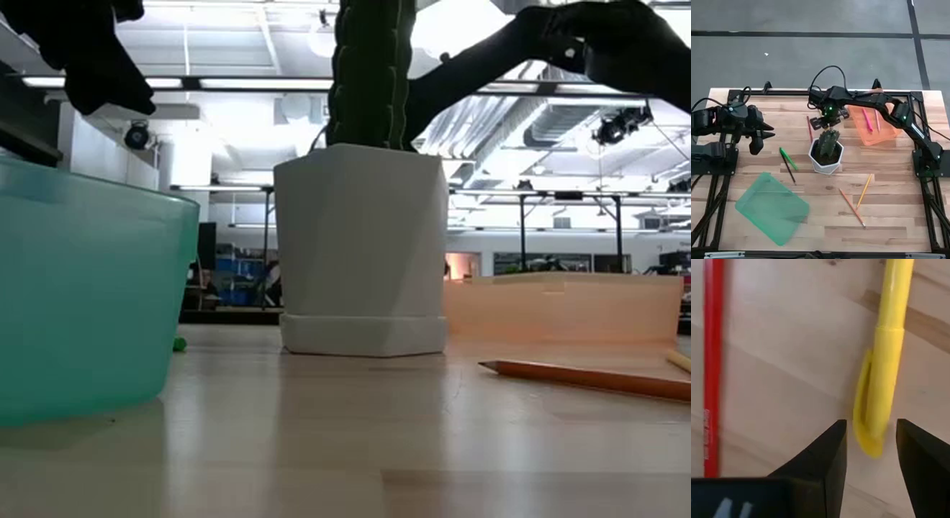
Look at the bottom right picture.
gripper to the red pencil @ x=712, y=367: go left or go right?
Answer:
Should be left.
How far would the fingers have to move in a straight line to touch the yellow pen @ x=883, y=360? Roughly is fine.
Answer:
I estimate 3 centimetres.
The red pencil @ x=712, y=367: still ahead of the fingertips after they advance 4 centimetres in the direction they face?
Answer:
No.
